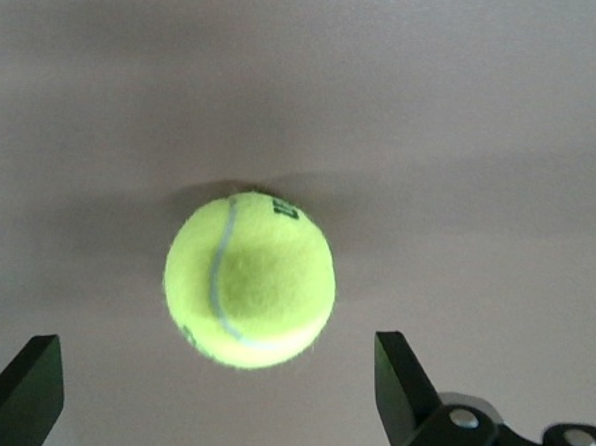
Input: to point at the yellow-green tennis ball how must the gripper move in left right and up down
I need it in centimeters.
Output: right 0.9 cm; up 1.5 cm
